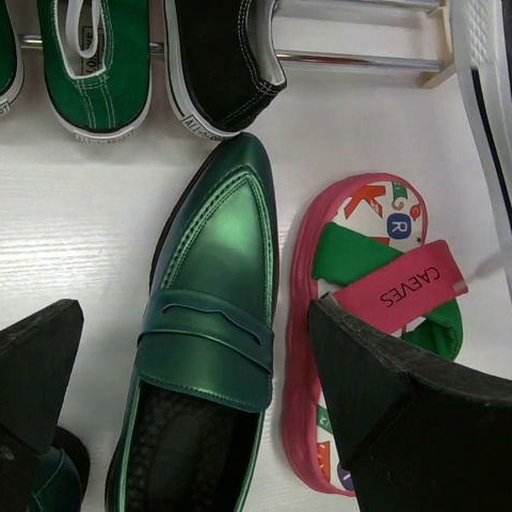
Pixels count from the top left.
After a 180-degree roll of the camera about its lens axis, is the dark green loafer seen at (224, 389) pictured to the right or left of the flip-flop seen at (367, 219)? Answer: right
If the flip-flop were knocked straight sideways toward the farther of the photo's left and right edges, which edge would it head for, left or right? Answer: left
